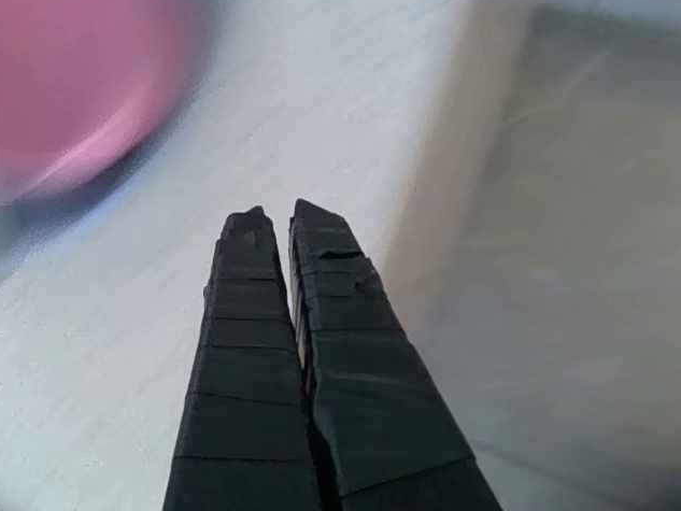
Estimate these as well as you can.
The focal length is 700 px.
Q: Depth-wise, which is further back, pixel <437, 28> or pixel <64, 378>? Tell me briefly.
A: Of pixel <437, 28> and pixel <64, 378>, the one with the larger depth is pixel <64, 378>.
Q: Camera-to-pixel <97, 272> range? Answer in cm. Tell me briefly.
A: Pixel <97, 272> lies at roughly 28.2 centimetres from the camera.
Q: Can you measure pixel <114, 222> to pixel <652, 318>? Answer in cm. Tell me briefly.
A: As the crow flies, pixel <114, 222> to pixel <652, 318> is 92.6 centimetres.
